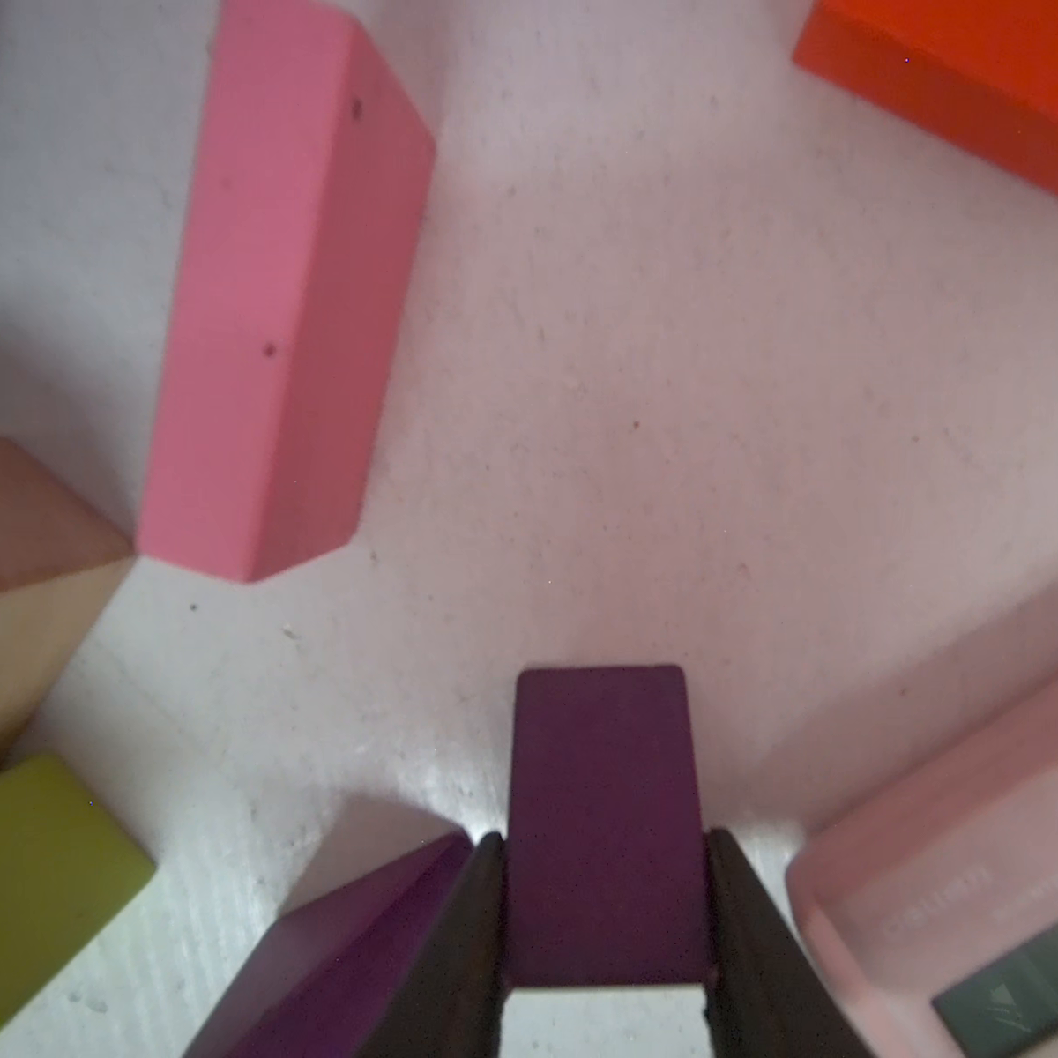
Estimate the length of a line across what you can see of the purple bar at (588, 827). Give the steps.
Actual span ~ 2.8 cm
Opposite edges: (510, 830), (700, 824)
Apparent span = sqrt((700 - 510)**2 + (830 - 824)**2) = 190 px
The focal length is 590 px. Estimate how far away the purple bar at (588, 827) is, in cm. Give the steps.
Distance from the camera = focal length * actual span / apparent span = 590 * 2.8 / 190 = 8.7 cm
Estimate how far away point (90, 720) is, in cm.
10.8
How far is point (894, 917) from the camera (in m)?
0.091
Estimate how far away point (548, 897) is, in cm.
8.2
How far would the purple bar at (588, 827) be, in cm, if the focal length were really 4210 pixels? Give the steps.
Distance from the camera = focal length * actual span / apparent span = 4210 * 2.8 / 190 = 62.0 cm
